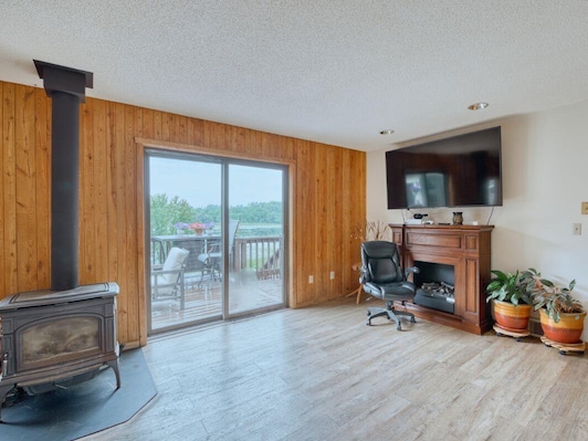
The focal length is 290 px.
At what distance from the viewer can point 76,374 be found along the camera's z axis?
2.18m

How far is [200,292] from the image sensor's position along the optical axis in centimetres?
360

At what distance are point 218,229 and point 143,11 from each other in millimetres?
2348

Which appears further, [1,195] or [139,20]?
[1,195]

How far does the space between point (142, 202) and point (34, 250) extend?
90 centimetres

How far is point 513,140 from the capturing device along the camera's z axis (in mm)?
3134

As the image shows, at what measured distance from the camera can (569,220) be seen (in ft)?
8.92

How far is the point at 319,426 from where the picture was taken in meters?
1.79

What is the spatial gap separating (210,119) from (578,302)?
168 inches

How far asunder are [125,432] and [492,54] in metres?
3.40

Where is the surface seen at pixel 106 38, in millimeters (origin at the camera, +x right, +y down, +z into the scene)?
(-1157, -1137, 1892)

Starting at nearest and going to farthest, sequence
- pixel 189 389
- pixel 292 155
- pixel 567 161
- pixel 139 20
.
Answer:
1. pixel 139 20
2. pixel 189 389
3. pixel 567 161
4. pixel 292 155

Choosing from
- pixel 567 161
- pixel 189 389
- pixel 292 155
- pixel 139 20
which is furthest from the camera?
pixel 292 155

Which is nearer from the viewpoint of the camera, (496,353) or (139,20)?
(139,20)

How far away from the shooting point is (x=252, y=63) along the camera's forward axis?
2132mm

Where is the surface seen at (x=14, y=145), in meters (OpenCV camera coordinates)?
(-2.28, -0.62, 2.56)

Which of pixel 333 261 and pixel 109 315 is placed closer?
pixel 109 315

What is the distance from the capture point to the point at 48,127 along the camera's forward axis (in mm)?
2668

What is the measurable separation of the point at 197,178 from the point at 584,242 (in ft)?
13.4

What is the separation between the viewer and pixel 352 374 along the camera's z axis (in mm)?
2342

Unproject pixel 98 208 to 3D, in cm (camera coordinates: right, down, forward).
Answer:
(-182, -11, 287)

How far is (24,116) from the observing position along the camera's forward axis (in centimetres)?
260

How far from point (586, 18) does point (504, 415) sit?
2422 mm
